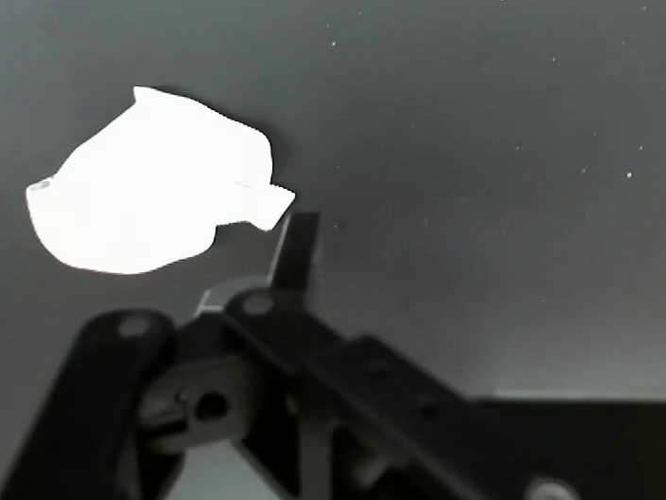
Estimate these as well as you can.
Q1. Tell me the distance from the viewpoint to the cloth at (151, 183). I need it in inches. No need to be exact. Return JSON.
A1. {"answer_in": 19}

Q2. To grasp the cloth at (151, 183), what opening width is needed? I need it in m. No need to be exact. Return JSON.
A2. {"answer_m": 0.12}

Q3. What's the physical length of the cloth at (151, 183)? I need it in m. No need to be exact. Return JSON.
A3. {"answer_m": 0.17}

